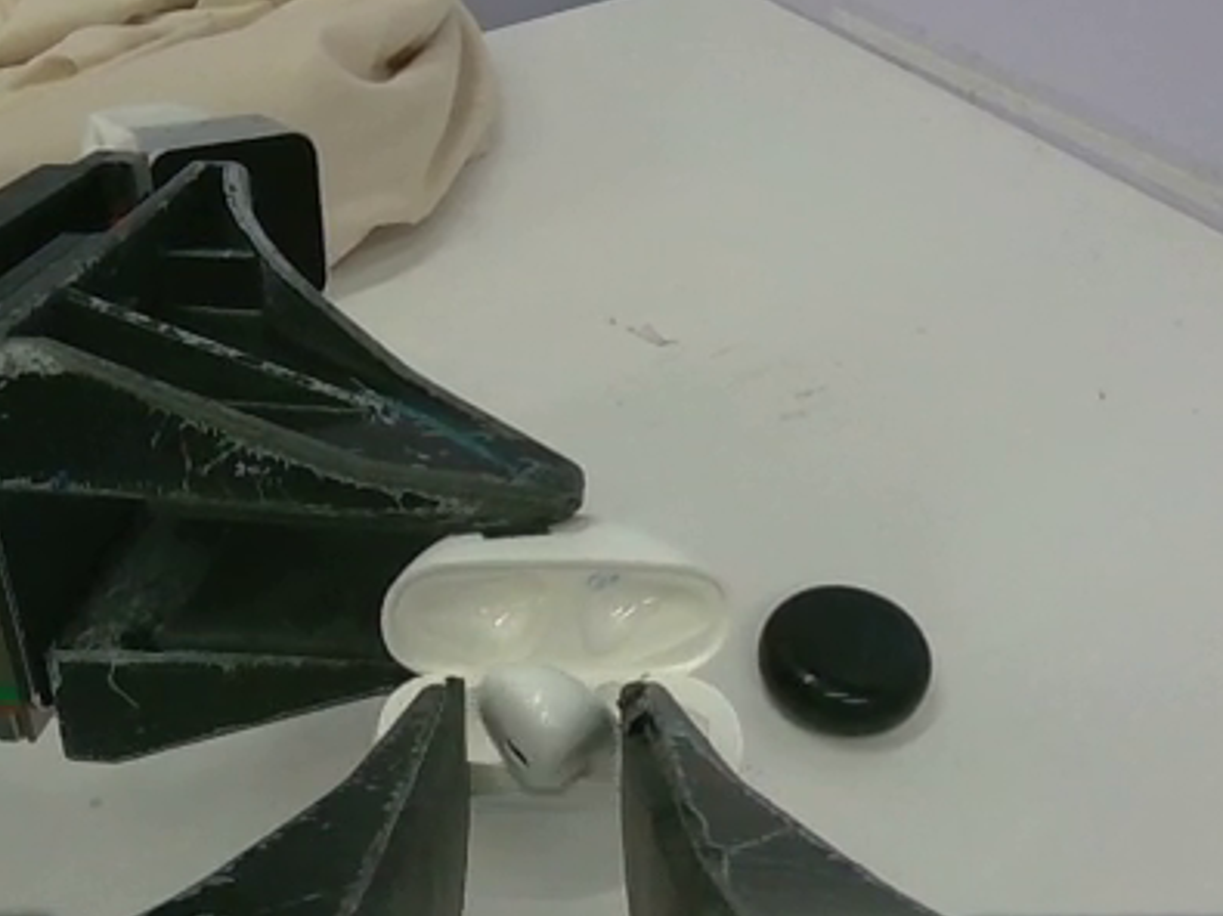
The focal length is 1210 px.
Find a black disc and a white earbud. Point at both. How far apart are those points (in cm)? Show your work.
Black disc: pixel (846, 663), depth: about 33.7 cm
White earbud: pixel (543, 716), depth: about 15.2 cm
Gap in the image plane: about 8.2 cm
Depth gap = 33.7 - 15.2 = 18.5 cm
Straight-line distance = sqrt(gap in the image plane^2 + depth gap^2) = sqrt(8.2^2 + 18.5^2) = 20.2 cm
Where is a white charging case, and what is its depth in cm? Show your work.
Position in the image: (599, 601)
Opposite edges: (381, 618), (721, 648)
Size in pixels = sqrt((721 - 381)^2 + (648 - 618)^2) = 341 px
Actual size: about 4.6 cm
Depth = focal length * actual size / size in pixels = 1210 * 4.6 / 341 = 16.3 cm
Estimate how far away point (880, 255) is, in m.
0.515
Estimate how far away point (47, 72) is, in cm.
47.7
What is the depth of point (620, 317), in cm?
47.6
